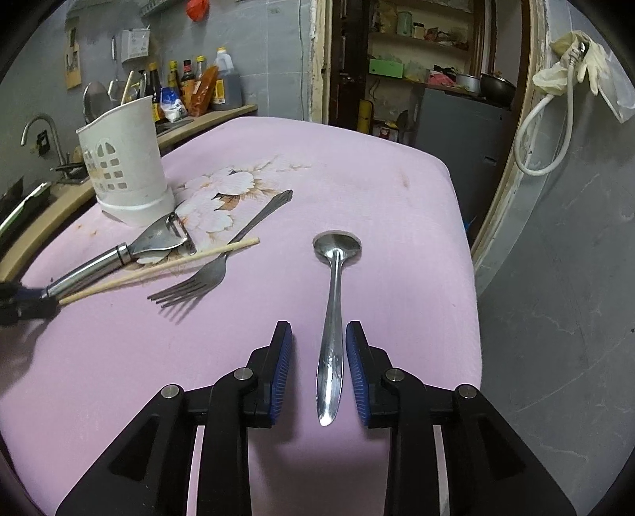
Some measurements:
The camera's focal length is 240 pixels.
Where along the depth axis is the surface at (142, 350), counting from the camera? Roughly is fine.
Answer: 12 centimetres
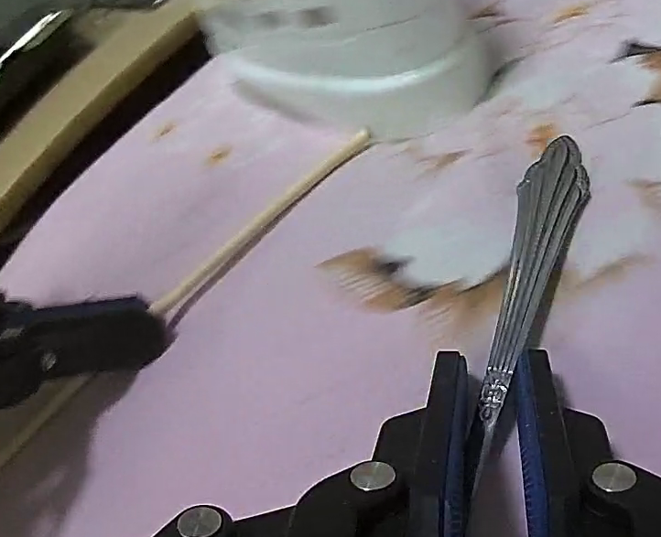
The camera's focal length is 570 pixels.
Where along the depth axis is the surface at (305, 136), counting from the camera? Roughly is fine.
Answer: 22 centimetres
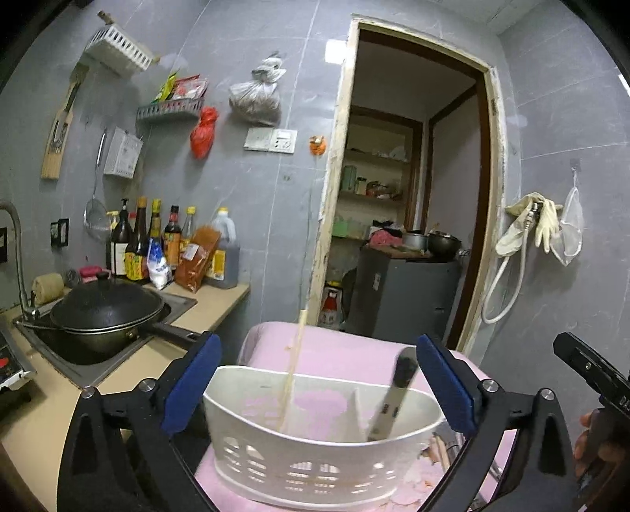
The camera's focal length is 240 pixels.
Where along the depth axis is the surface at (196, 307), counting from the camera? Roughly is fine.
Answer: 55 centimetres
